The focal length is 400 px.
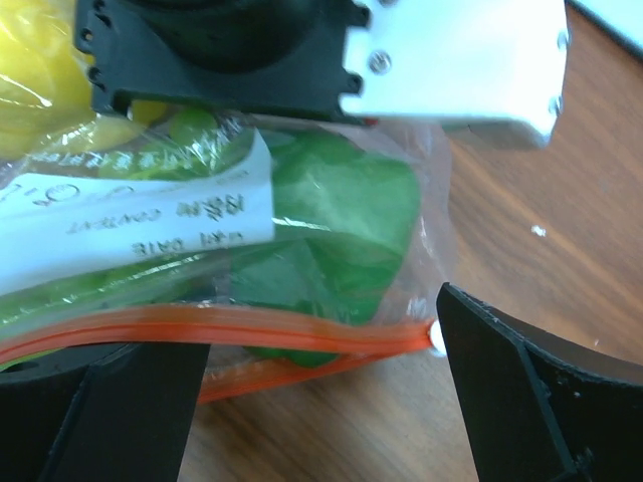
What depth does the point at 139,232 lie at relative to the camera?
0.125 metres

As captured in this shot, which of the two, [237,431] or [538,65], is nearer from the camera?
[538,65]

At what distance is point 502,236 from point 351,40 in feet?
0.489

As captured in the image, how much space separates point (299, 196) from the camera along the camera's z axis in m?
0.136

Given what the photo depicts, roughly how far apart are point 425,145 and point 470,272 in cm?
7.5

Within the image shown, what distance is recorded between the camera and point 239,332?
12.7 cm

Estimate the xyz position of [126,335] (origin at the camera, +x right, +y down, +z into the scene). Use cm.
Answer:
(-4.9, 2.1, 9.4)

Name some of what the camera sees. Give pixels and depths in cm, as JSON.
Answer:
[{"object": "orange zipper strip", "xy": [221, 326], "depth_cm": 12.5}, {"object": "green pepper", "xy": [342, 216], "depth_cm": 14.0}]

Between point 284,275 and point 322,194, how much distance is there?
3.3cm

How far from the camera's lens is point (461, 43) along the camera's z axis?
0.112 m

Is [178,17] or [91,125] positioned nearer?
[178,17]

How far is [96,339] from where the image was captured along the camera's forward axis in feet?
0.314

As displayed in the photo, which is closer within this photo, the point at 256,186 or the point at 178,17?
the point at 178,17

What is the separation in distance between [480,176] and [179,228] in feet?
0.566

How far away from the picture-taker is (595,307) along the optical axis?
0.716ft

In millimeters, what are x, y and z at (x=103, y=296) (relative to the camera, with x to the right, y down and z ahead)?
(-75, 16, 131)

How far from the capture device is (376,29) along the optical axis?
11.6 centimetres

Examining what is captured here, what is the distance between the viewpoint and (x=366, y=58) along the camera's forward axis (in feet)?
0.382
